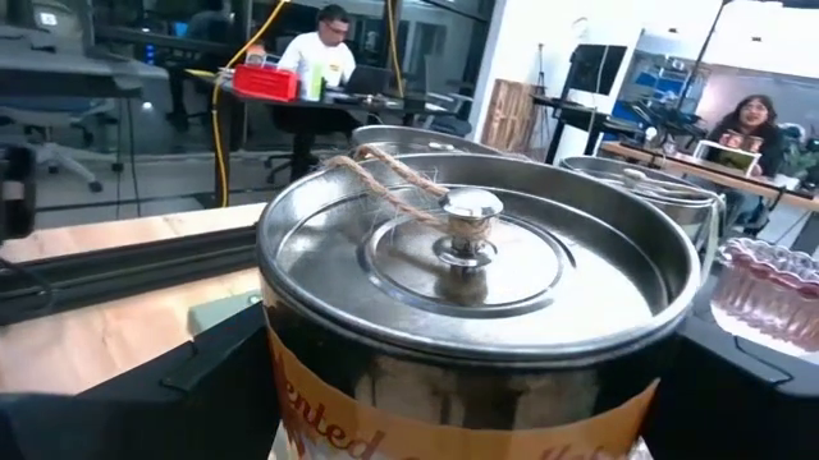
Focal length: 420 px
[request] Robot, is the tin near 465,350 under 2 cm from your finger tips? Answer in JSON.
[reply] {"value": false}
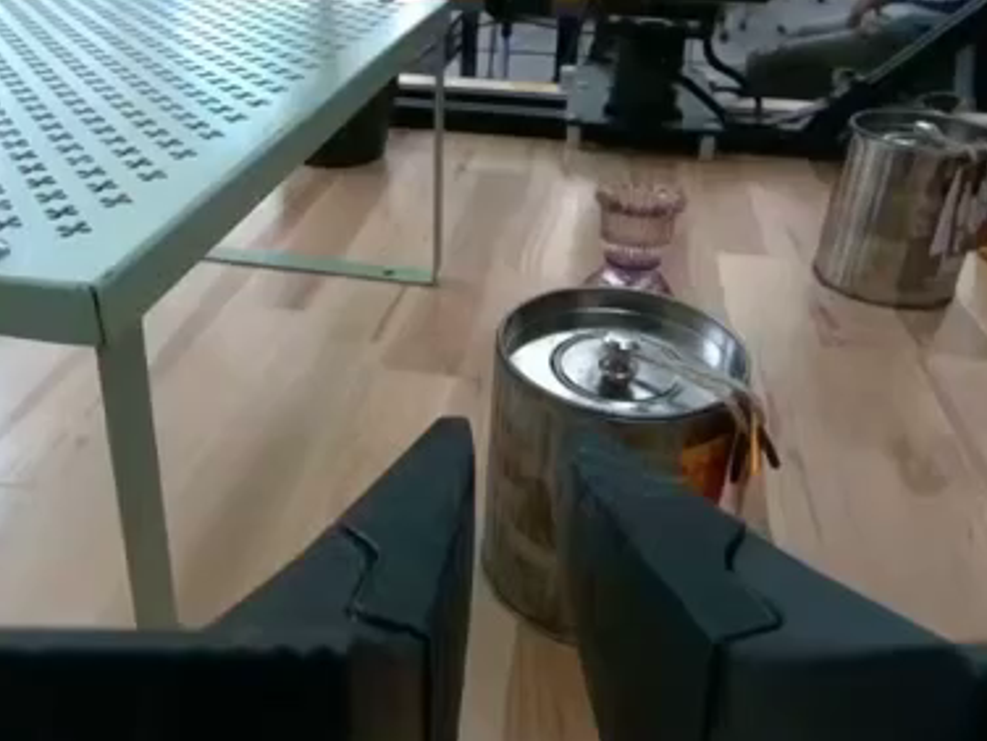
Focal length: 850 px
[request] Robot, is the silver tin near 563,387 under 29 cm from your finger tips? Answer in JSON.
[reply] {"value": true}
